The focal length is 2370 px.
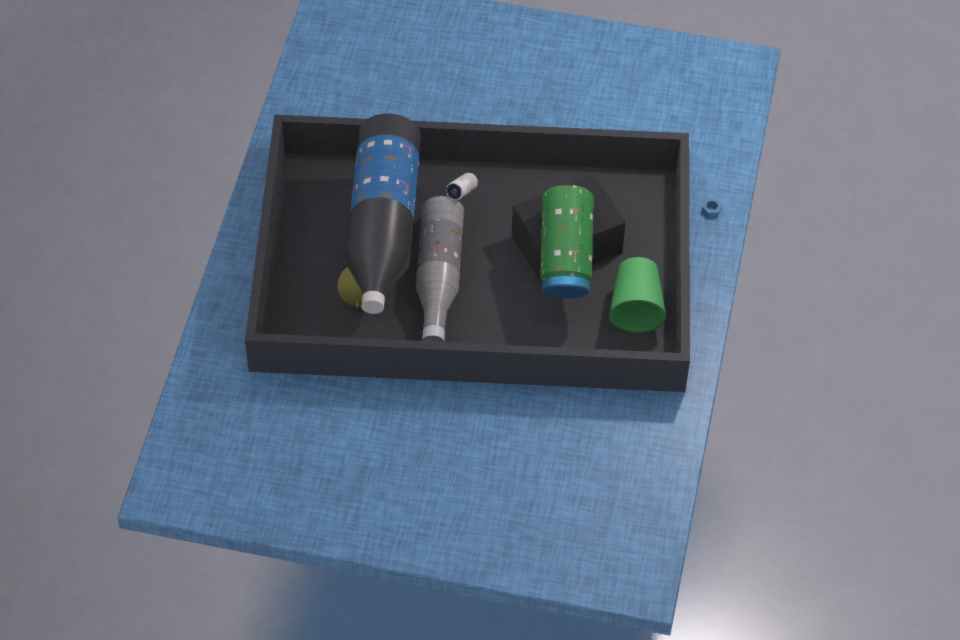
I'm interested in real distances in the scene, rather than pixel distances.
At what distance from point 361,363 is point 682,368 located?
1.429 feet

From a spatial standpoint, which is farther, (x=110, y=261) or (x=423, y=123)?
(x=110, y=261)

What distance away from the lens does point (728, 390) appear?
4005 millimetres

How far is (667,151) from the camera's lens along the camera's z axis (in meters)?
3.427

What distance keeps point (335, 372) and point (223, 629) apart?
67.4 centimetres

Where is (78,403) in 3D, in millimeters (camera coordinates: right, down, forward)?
(-674, 140, 3973)

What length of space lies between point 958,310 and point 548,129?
1044 mm

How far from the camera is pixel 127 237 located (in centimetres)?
417.9

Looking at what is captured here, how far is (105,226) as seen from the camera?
419.3 centimetres

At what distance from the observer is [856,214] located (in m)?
4.230

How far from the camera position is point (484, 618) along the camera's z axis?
3.746 meters

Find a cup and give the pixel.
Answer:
(637, 297)

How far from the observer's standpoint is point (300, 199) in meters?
3.422

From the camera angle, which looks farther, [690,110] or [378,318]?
[690,110]

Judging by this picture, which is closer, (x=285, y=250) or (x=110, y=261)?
(x=285, y=250)

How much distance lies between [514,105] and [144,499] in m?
0.850

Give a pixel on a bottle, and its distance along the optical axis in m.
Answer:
(439, 262), 3.284 m

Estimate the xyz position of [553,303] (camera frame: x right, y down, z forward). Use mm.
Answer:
(103, -23, 3319)

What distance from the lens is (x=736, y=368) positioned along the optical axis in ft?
13.228
